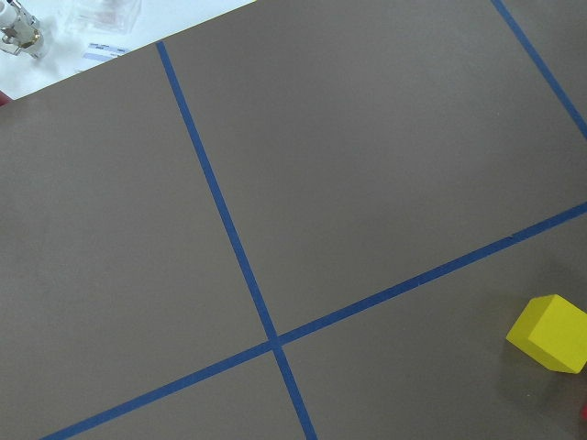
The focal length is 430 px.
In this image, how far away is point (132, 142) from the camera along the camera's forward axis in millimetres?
507

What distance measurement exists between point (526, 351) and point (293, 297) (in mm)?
229

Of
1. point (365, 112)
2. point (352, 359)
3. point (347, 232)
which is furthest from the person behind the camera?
point (365, 112)

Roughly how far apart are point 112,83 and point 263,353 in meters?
0.376

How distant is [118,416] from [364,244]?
0.306 m

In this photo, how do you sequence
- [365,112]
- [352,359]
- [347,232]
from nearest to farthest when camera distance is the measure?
1. [352,359]
2. [347,232]
3. [365,112]

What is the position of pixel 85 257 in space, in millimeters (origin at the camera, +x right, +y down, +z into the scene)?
(-232, 39, 475)

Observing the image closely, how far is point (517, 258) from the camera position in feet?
1.435

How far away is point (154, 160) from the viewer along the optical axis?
19.64 inches

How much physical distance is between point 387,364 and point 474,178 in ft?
0.719

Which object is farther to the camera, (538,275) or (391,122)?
(391,122)

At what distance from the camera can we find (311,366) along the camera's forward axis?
427mm

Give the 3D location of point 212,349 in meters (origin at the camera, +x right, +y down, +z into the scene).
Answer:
(-0.083, 0.132, 0.438)

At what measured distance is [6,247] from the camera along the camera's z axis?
0.485m

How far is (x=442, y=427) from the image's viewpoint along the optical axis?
15.89 inches

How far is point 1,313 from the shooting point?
0.465 m

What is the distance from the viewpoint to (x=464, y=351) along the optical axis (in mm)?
419

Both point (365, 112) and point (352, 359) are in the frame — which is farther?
point (365, 112)

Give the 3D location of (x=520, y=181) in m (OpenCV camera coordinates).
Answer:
(0.244, -0.043, 0.458)

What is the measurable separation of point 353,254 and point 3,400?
397 mm

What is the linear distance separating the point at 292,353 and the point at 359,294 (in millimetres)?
91

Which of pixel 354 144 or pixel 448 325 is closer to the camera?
pixel 448 325

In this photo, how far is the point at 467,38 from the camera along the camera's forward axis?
1.663 feet
